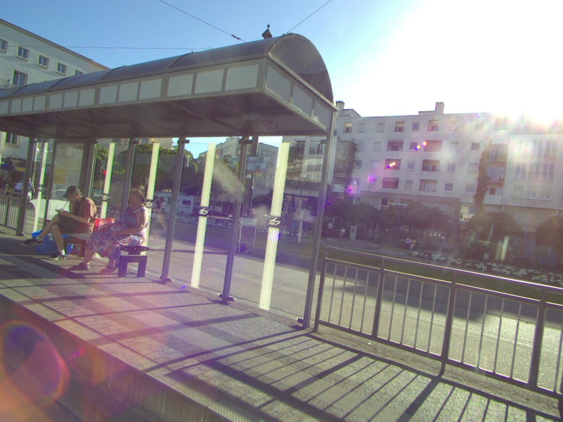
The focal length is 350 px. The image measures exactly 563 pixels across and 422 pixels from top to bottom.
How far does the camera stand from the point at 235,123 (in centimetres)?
502

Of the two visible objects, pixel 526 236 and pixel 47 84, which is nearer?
pixel 47 84

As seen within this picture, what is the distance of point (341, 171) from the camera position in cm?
5797

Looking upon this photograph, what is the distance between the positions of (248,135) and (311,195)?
99.0 ft

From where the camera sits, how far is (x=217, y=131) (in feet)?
17.0

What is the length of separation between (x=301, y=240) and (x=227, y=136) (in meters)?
16.5

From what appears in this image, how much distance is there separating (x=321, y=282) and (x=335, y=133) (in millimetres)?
5212

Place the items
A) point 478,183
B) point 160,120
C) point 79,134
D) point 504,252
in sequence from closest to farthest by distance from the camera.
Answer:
point 160,120 < point 79,134 < point 504,252 < point 478,183

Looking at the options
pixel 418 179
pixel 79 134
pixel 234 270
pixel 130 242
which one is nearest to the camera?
pixel 130 242

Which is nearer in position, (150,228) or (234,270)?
(150,228)

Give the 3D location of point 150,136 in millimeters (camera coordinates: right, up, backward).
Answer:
(-2179, 1191, -5960)

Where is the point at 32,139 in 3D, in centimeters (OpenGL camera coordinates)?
(-576, 159, -847)

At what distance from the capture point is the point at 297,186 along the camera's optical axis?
1368 inches

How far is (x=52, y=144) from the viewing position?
25.0 ft

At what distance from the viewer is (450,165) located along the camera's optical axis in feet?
167

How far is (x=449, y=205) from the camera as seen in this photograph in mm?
47743

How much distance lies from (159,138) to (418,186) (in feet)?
163

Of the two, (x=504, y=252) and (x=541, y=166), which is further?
(x=541, y=166)

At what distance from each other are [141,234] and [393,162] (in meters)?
53.1

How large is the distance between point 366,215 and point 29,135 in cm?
4323

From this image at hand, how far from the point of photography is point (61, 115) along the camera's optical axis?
5303 millimetres

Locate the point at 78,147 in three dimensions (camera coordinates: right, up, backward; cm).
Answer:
(-401, 121, -719)

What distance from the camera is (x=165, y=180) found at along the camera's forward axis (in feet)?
146
